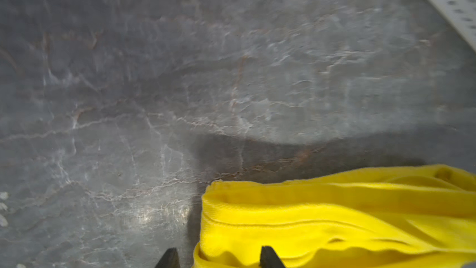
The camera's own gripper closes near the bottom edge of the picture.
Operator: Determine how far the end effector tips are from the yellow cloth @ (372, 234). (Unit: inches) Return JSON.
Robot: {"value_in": 5.4}
